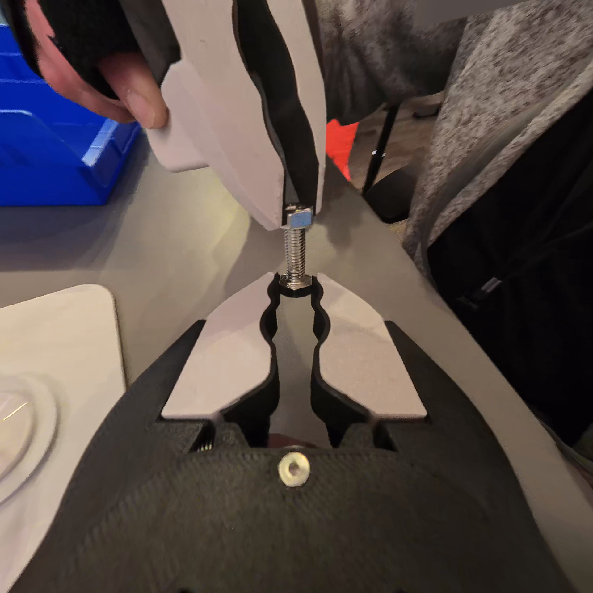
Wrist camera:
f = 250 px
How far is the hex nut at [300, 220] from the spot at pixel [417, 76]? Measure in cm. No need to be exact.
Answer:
30 cm.
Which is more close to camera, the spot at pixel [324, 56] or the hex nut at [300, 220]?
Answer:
The hex nut at [300, 220].
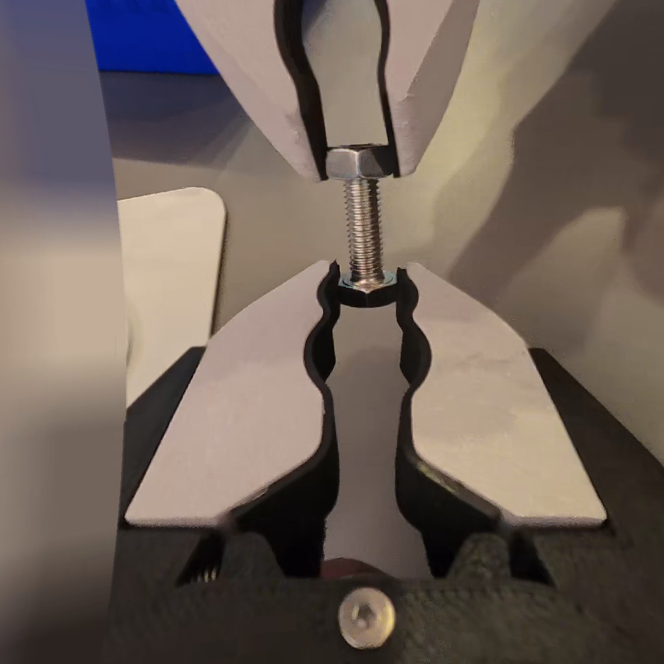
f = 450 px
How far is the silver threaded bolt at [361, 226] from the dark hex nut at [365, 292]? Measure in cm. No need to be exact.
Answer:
2 cm.
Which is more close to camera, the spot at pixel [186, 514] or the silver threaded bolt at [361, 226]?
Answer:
The spot at pixel [186, 514].
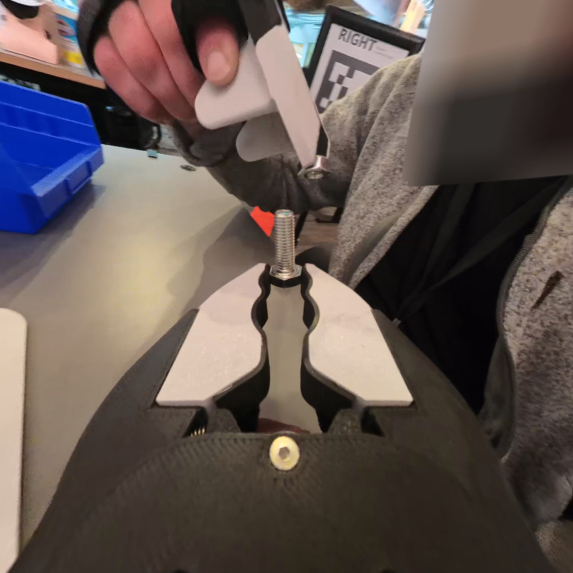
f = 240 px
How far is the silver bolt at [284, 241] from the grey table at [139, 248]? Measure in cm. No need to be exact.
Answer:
27 cm.
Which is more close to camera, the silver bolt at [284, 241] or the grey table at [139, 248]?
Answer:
The silver bolt.
